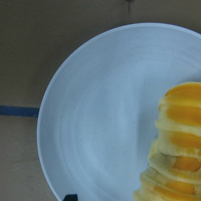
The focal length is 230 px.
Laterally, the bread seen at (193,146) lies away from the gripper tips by 3.6 cm to the right.
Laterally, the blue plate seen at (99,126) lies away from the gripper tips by 4.2 cm to the left.
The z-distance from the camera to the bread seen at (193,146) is 16.7 cm.
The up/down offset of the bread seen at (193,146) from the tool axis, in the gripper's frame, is 3.5 cm up.
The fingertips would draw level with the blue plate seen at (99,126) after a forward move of 6.9 cm.
